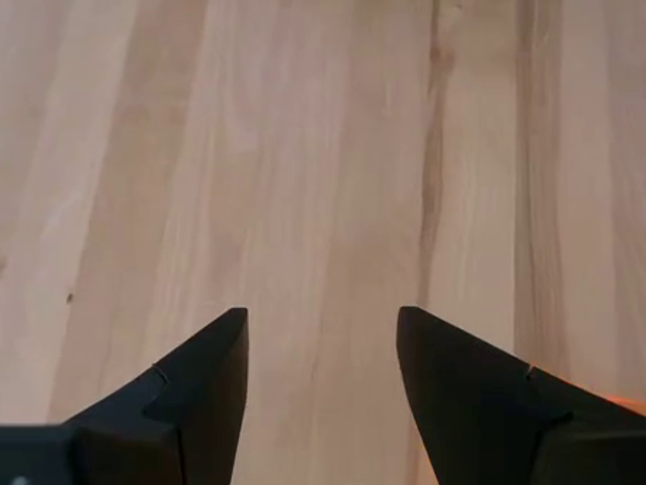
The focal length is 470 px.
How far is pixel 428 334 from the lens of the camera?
0.299 feet

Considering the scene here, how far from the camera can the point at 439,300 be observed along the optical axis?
23.9cm

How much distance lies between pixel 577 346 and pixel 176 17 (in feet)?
0.960

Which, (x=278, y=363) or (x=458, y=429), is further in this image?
(x=278, y=363)

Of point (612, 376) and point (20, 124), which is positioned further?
point (20, 124)

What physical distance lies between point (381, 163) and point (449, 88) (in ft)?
0.192

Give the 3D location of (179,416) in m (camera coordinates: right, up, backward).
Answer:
(-0.019, -0.023, -0.060)

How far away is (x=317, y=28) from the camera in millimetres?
282

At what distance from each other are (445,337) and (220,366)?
42 millimetres

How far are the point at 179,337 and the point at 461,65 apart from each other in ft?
0.709

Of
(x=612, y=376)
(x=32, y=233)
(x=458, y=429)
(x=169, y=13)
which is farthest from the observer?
(x=169, y=13)

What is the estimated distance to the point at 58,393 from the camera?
0.231 metres

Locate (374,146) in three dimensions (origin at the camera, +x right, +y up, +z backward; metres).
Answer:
(0.028, 0.053, -0.261)

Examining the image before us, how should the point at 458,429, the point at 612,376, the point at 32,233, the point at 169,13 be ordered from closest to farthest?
the point at 458,429 < the point at 612,376 < the point at 32,233 < the point at 169,13

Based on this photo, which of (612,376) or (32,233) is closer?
(612,376)

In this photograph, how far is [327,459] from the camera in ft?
0.725

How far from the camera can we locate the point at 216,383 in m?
0.077

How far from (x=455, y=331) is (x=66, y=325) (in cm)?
22.3

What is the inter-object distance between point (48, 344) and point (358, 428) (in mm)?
170

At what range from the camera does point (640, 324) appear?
0.769 feet

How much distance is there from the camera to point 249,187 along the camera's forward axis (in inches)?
10.12

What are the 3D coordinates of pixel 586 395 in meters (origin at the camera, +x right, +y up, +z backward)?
(0.037, -0.022, -0.069)

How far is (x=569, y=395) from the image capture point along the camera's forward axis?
2.70 inches
